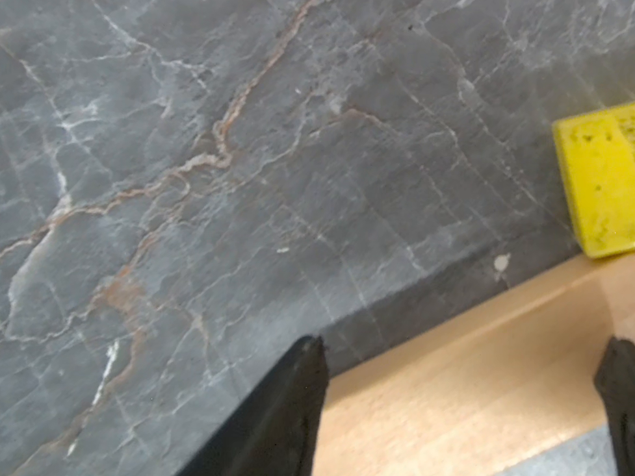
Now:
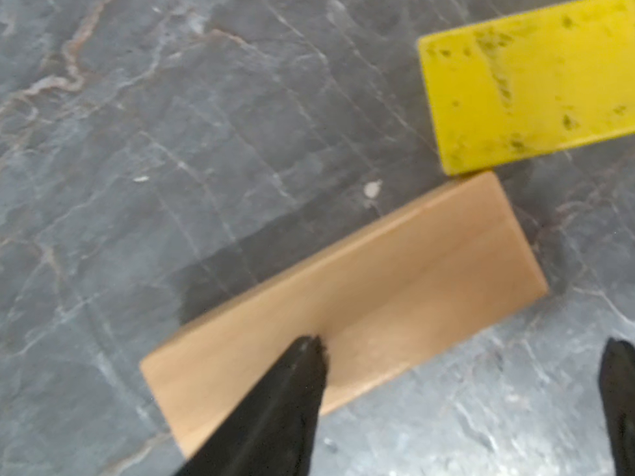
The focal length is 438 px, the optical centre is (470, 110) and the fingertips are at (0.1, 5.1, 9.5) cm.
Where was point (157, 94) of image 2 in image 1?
[298, 170]
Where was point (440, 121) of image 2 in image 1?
[583, 205]
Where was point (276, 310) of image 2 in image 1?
[423, 381]
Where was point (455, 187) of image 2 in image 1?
[596, 267]
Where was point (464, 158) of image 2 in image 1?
[607, 241]
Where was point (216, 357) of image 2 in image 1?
[366, 425]
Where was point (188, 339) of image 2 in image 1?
[341, 406]
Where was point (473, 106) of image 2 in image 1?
[616, 190]
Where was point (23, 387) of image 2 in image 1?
[173, 446]
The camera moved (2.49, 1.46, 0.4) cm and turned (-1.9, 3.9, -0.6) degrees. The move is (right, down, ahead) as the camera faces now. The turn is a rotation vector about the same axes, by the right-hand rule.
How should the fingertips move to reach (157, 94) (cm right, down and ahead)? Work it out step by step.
In image 1: (298, 170)
Lens distortion: small
Corrected for the turn = (298, 170) rotated by (1.9, -3.9, 0.6) degrees = (263, 155)
Shift in x = 263 − 157 = 106 px
Pixels from centre = 263 − 470 = -207 px
Depth = (focal length × move right − pixels from centre × move ahead) / shift = (438 × 2.49 − (-207) × 0.4) / 106 = (1090.62 − (-82.8)) / 106 = 1173.42 / 106 = 11.1 cm
Right of the camera = (x − centre x) × depth / focal length = (157 − 470) × 11.1 / 438 = -7.9 cm
Down from the camera = (y − centre y) × depth / focal length = (94 − 110) × 11.1 / 438 = -0.4 cm
From the fingertips = (right, down, depth) − fingertips = (-7.9, -0.4, 11.1) − (0.1, 5.1, 9.5) = (-8.0, -5.5, 1.6) cm
Between the fingers? no
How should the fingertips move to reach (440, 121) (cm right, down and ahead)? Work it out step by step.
In image 1: (583, 205)
Lens distortion: small
Corrected for the turn = (583, 205) rotated by (1.9, -3.9, 0.6) degrees = (550, 190)
Shift in x = 550 − 440 = 110 px
Pixels from centre = 550 − 470 = 80 px
Depth = (focal length × move right − pixels from centre × move ahead) / shift = (438 × 2.49 − 80 × 0.4) / 110 = (1090.62 − 32) / 110 = 1058.62 / 110 = 9.6 cm
Right of the camera = (x − centre x) × depth / focal length = (440 − 470) × 9.6 / 438 = -0.7 cm
Down from the camera = (y − centre y) × depth / focal length = (121 − 110) × 9.6 / 438 = 0.2 cm
From the fingertips = (right, down, depth) − fingertips = (-0.7, 0.2, 9.6) − (0.1, 5.1, 9.5) = (-0.8, -4.9, 0.1) cm
Between the fingers? no
